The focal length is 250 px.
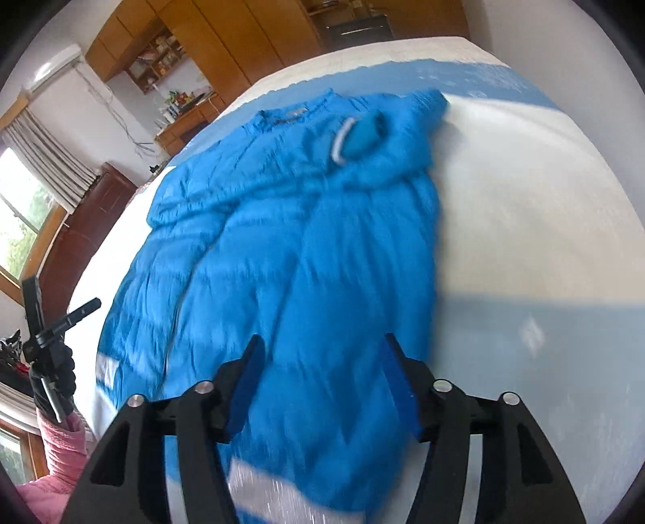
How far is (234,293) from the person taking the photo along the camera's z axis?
199 millimetres

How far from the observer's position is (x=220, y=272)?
8.61 inches

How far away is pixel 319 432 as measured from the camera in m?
0.12

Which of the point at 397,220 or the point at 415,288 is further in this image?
the point at 397,220

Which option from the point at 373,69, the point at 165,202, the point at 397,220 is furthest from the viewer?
the point at 373,69

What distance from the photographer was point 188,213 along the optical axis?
0.31 m

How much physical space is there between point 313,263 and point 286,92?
24.13 inches

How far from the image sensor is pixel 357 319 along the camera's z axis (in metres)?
0.15

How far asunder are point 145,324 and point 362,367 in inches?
9.88

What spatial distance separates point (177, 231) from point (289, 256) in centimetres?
22.2

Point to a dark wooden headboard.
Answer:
(81, 241)

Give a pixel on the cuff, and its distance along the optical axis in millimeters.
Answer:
(360, 134), 216 millimeters

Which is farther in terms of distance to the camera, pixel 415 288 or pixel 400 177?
pixel 400 177

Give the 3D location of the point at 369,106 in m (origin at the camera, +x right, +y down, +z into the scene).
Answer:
(0.068, -0.240, 0.292)

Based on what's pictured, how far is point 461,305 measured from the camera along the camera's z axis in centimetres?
14.7

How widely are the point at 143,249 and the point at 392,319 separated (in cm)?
39.6

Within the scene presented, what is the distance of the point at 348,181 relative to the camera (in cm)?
21.4

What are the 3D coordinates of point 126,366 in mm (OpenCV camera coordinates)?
(-242, 114, 218)

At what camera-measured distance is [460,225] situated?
17.5cm
